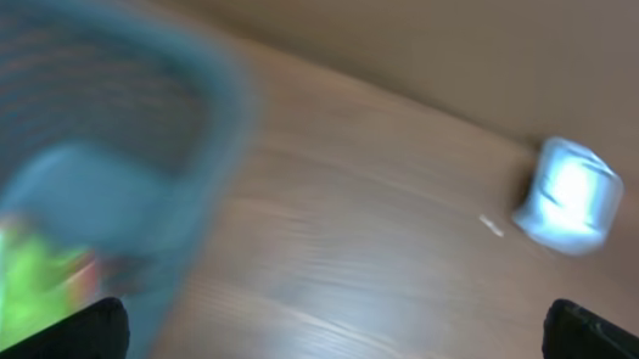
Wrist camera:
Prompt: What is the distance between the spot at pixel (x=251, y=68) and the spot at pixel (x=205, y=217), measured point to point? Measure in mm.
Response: 253

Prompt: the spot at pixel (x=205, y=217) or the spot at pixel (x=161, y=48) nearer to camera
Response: spot at pixel (x=205, y=217)

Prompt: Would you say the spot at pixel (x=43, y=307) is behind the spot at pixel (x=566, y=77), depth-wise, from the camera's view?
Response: No.

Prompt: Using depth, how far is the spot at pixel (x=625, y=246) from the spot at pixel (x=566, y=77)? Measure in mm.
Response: 308

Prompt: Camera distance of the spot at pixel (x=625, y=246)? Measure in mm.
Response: 626

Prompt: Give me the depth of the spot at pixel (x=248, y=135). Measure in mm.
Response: 586

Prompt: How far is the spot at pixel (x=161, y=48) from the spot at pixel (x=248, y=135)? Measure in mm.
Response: 201

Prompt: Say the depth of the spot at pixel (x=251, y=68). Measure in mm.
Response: 633

